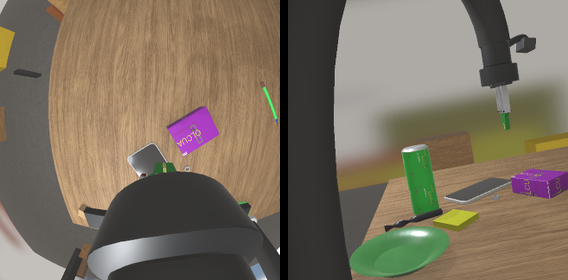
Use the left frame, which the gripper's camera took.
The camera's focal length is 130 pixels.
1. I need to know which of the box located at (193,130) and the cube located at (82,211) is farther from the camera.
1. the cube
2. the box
1.
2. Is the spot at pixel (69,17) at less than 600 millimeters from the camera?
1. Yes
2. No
1.
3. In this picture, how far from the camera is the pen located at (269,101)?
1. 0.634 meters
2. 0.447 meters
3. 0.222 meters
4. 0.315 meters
3.
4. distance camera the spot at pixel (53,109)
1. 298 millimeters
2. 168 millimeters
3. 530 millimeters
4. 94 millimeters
1.
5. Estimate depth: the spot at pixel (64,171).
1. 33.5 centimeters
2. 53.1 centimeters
1.
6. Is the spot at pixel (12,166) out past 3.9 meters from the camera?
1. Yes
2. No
2.
